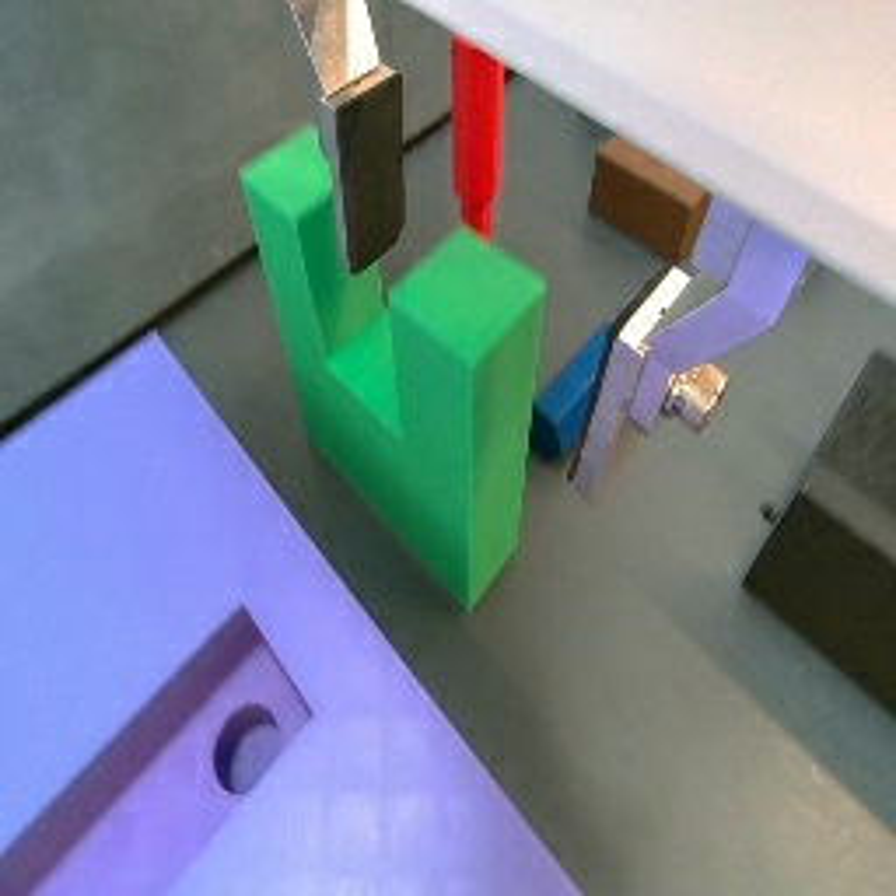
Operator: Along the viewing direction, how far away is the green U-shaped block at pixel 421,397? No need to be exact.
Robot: 0.16 meters
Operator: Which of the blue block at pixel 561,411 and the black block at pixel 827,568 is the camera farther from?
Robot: the blue block
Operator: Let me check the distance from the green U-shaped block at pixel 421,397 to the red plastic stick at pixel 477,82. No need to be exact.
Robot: 0.12 meters
